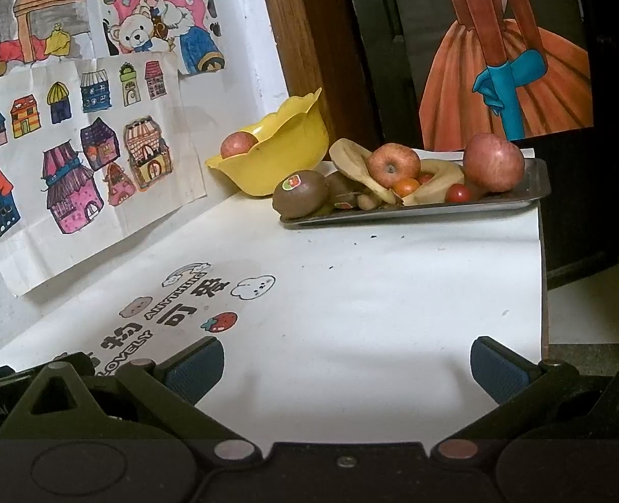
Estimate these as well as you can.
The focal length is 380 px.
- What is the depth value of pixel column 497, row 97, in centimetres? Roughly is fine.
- 86 centimetres
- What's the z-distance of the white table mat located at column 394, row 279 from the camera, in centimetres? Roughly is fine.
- 29 centimetres
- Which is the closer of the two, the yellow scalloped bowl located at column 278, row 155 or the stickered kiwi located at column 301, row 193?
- The stickered kiwi
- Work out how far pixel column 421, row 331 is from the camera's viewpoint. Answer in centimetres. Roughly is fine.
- 22 centimetres
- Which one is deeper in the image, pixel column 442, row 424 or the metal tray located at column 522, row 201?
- The metal tray located at column 522, row 201
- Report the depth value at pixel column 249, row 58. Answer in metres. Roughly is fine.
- 0.71 metres
